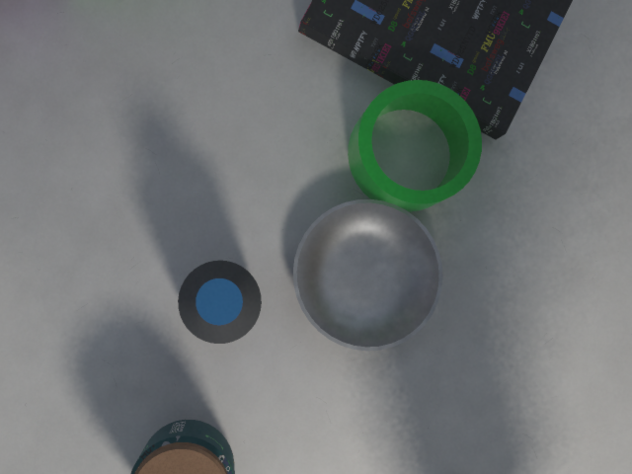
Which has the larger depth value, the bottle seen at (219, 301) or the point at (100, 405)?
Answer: the point at (100, 405)
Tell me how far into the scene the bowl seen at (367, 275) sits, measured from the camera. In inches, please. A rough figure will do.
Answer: 23 in
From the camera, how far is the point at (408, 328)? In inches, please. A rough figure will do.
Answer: 22 in
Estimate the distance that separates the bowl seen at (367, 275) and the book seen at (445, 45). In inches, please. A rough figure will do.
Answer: 8 in
